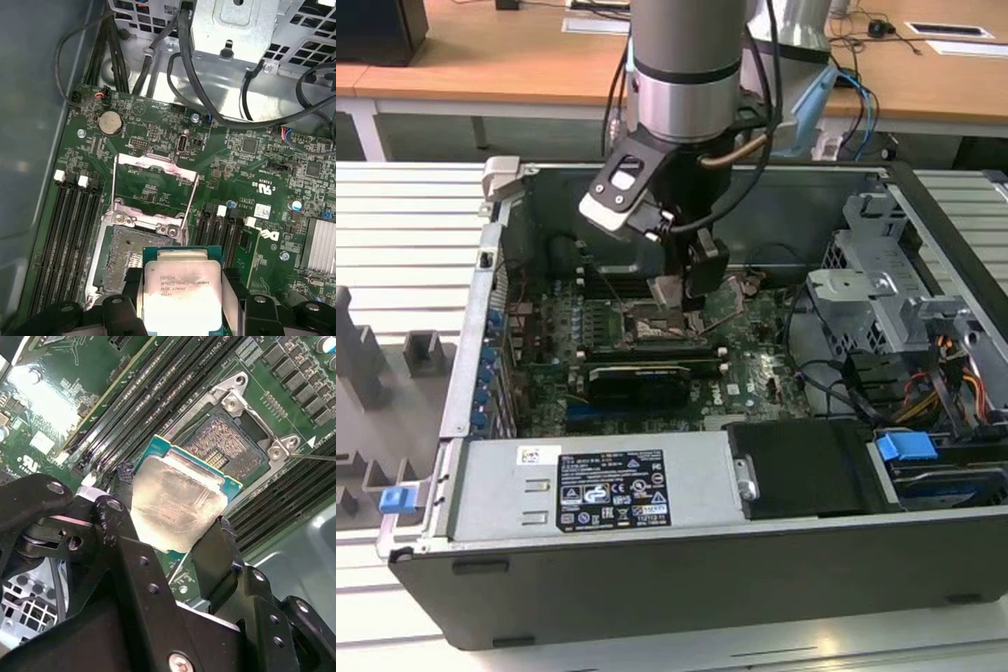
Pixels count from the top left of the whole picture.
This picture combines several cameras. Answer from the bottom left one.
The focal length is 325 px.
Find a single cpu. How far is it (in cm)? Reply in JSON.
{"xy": [178, 501], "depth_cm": 14.3}
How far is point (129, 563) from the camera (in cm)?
8.3
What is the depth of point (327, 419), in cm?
20.1
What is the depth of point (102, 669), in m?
0.061
